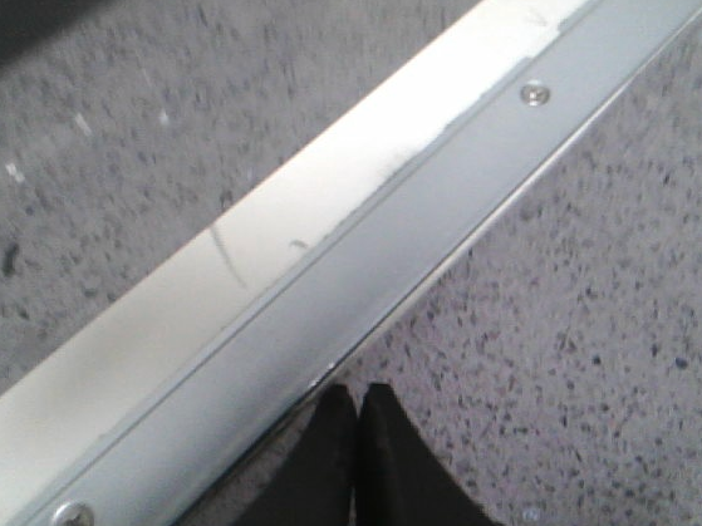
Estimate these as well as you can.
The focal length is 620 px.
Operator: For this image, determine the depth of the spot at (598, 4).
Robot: Roughly 0.165 metres
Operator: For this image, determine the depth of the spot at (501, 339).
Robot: Roughly 0.171 metres
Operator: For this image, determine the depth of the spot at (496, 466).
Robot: Roughly 0.160 metres
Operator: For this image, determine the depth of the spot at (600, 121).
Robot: Roughly 0.199 metres
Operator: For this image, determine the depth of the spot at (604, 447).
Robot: Roughly 0.163 metres
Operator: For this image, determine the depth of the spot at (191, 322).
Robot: Roughly 0.141 metres
